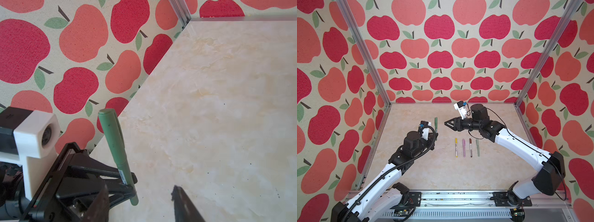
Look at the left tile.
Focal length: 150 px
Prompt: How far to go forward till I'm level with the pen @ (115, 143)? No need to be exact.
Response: 5 cm more.

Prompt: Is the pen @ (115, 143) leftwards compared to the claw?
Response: Yes.

